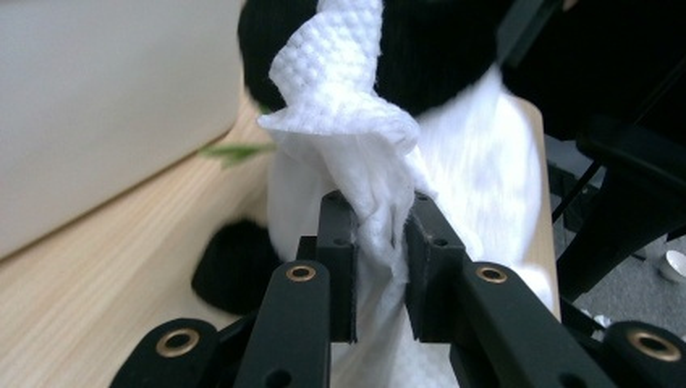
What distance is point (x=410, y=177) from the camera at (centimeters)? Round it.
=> The camera is 10 centimeters from point (x=410, y=177).
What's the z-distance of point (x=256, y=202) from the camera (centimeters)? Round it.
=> Roughly 27 centimeters from the viewpoint.
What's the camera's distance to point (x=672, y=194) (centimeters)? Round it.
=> I'd estimate 35 centimeters.
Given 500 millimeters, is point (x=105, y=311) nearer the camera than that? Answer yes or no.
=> Yes
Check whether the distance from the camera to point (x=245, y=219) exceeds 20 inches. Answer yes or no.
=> No
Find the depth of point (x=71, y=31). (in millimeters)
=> Somewhere near 156 millimeters.
